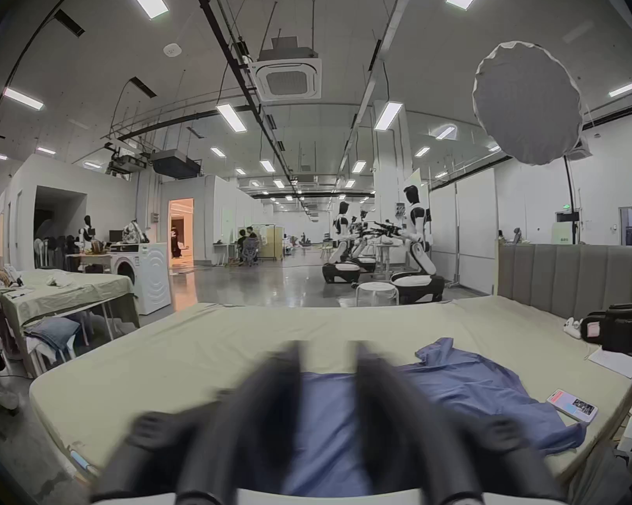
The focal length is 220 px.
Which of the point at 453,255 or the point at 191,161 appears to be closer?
the point at 453,255

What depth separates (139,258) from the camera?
200.1 cm

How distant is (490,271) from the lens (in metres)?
2.381

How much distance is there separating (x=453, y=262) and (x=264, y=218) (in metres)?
6.776

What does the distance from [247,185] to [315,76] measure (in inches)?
254.57

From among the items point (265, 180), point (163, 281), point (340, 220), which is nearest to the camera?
point (163, 281)

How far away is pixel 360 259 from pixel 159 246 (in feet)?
13.791

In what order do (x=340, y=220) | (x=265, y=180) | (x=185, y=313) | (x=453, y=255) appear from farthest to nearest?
1. (x=265, y=180)
2. (x=340, y=220)
3. (x=453, y=255)
4. (x=185, y=313)

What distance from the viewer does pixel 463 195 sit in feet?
9.705

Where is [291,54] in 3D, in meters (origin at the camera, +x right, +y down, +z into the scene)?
(-0.391, -2.737, 2.257)

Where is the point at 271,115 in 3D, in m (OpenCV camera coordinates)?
(-1.632, -4.771, 6.720)

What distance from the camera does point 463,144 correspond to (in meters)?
6.988

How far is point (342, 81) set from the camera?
486.9cm

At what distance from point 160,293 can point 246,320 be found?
2150 mm

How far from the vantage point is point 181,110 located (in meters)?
5.261

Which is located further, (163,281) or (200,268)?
(200,268)

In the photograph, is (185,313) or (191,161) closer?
(185,313)

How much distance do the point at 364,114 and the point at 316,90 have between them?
14.086 ft

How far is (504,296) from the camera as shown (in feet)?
3.422

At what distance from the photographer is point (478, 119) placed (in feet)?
3.688

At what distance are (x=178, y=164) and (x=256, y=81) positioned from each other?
4.615 meters

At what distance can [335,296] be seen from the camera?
332.5 cm

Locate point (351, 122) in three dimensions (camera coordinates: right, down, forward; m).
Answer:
(1.185, -4.572, 6.864)
